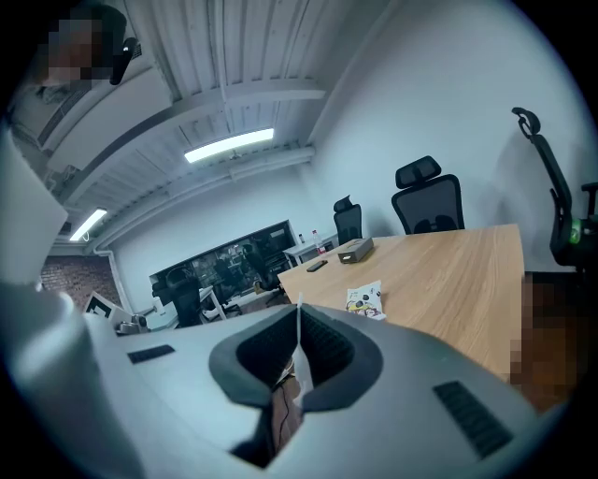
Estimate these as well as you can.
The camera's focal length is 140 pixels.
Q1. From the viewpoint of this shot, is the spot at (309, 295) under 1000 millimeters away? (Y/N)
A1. Y.

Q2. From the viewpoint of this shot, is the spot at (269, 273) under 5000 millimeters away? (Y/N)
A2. Y.

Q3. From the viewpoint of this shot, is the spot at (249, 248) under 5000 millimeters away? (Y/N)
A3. Y.

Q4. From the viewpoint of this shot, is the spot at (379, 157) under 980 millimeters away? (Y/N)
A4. N.

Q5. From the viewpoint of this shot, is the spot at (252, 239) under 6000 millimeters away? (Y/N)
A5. Y.

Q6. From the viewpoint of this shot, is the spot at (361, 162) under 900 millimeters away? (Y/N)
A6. N.

